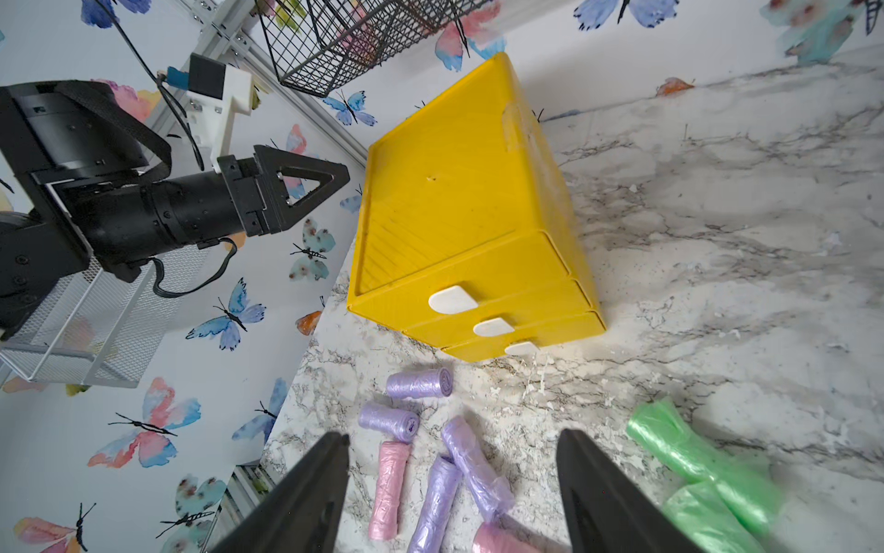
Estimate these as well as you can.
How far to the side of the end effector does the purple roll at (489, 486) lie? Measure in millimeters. Right: 47 mm.
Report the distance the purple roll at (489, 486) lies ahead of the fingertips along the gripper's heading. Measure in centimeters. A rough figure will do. 14 cm.
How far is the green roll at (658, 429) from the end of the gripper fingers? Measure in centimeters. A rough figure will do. 27 cm.
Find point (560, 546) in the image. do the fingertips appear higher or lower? Higher.
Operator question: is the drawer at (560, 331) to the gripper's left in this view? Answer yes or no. No.
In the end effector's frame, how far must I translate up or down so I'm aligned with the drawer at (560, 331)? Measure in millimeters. Down: 115 mm.
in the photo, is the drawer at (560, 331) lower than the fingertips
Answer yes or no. No.
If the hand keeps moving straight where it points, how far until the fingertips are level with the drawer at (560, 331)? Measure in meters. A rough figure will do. 0.22 m.
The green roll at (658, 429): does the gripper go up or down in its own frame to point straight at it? Down.
